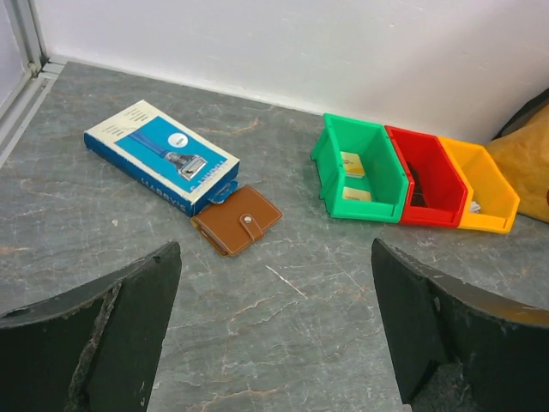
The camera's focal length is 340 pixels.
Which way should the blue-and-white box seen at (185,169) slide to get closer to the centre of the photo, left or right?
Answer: Right
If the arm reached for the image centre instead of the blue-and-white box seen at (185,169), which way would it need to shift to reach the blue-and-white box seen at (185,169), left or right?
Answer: Left
